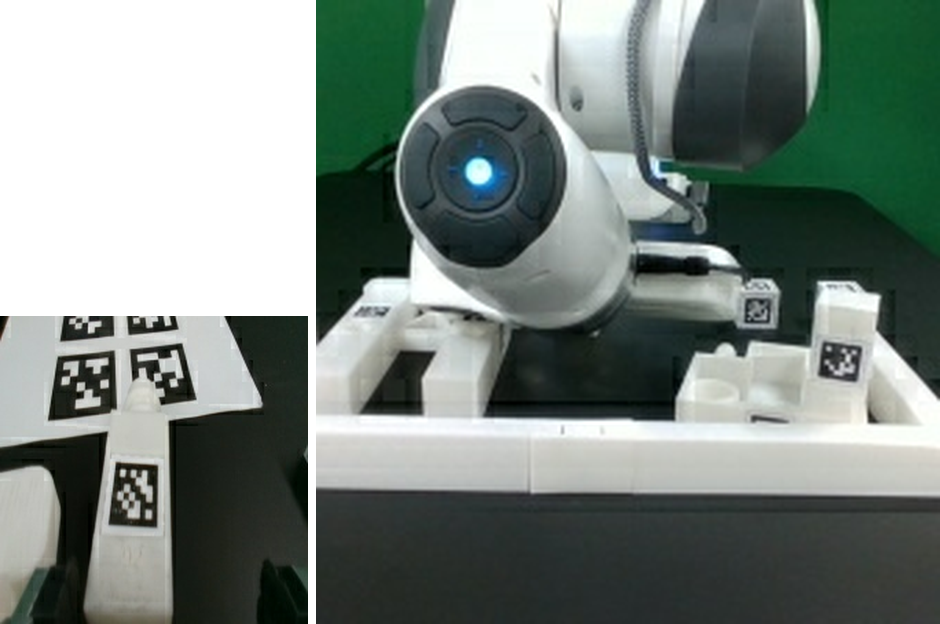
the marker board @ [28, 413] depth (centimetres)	15.7
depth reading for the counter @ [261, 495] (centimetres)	13.3
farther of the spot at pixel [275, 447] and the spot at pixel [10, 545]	spot at pixel [275, 447]
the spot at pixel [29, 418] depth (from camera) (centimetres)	15.5
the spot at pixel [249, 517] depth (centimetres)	12.6
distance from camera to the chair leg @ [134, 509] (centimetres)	9.1
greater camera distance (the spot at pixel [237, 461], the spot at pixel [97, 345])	spot at pixel [97, 345]
